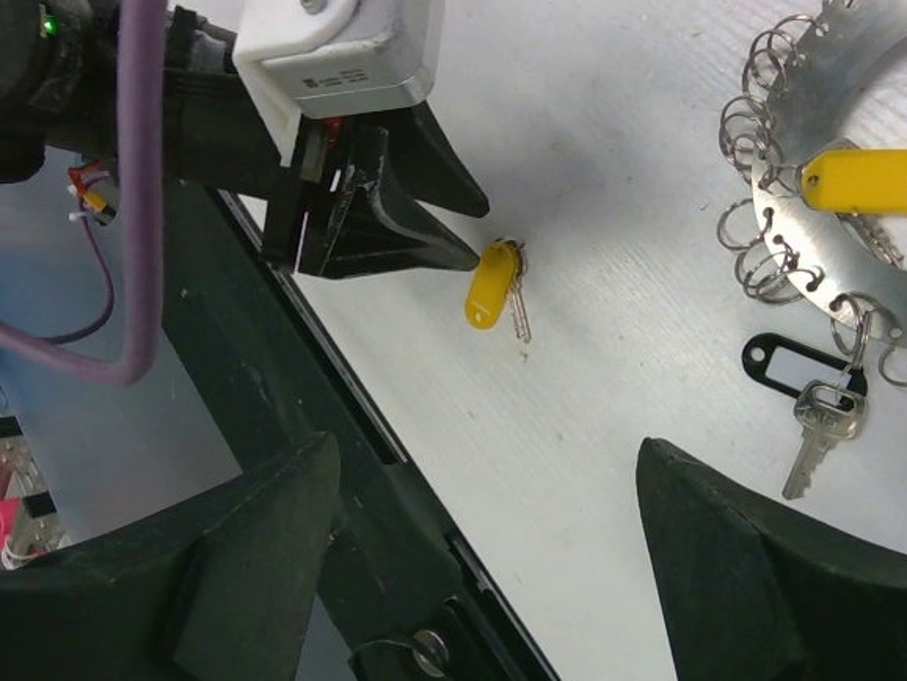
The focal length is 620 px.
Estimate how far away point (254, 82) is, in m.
0.167
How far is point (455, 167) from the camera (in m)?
0.285
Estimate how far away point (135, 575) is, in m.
0.067
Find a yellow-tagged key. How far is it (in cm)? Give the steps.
Position in the image: (849, 181)
Edges: (879, 149), (879, 214)
Span in the image = 214 - 149 = 65 px
Actual span ~ 2.3 cm
Distance from the camera = focal length * actual span / span in the image = 620 * 2.3 / 65 = 21.9 cm
